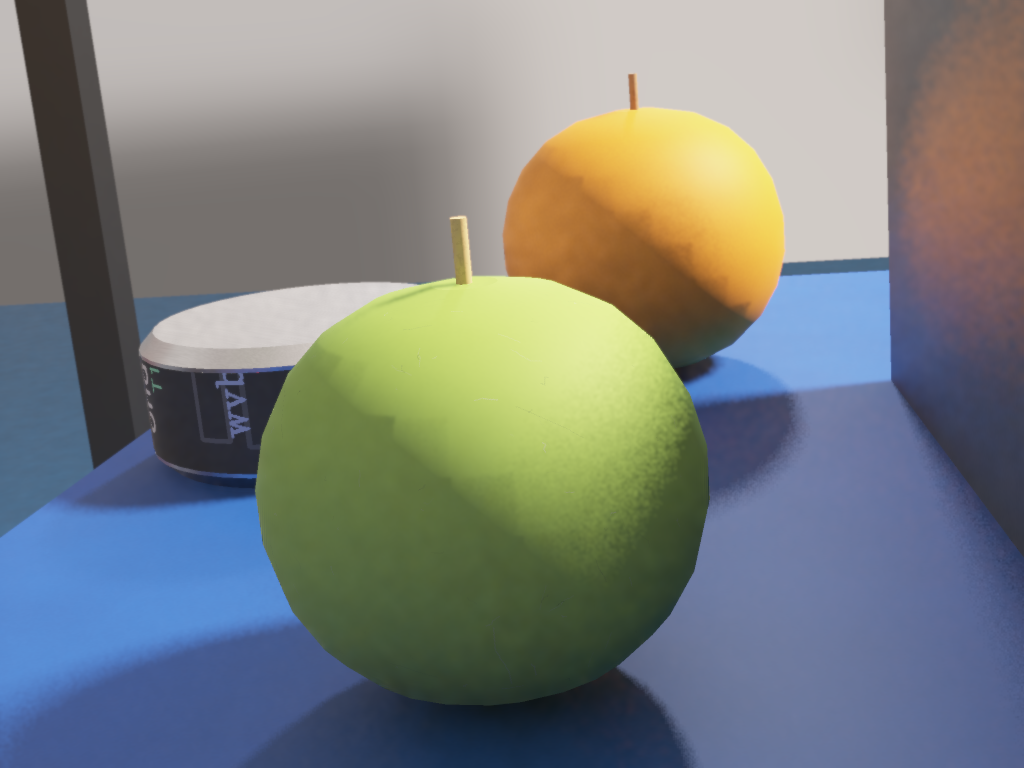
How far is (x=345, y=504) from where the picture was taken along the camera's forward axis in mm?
198

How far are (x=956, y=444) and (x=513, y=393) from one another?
6.05 inches

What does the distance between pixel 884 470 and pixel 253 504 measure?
145 mm

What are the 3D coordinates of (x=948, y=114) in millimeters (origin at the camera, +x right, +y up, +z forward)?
(92, 57, 301)

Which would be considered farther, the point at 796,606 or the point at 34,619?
the point at 34,619

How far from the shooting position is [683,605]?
256mm

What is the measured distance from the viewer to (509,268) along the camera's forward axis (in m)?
0.410

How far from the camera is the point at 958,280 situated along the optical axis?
0.989ft

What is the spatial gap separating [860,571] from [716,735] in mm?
66

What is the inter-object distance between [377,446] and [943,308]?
169 millimetres

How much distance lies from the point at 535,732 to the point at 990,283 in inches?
5.09

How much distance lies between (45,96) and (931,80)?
1383 millimetres

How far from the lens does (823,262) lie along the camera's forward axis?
4.576 m

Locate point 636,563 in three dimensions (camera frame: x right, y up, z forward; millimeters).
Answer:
(18, -25, 201)

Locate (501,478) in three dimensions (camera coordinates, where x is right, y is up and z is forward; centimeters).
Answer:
(-0.1, -1.3, 19.2)

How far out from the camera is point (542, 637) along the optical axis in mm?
199

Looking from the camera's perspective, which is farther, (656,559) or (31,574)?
(31,574)

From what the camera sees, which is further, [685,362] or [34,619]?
[685,362]

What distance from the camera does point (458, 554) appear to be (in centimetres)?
19.3

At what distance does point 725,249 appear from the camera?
382 mm

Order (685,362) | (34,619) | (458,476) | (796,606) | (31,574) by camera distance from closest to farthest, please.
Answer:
(458,476), (796,606), (34,619), (31,574), (685,362)

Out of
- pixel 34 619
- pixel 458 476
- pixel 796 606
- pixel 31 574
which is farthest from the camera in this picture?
pixel 31 574

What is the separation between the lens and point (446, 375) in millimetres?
198
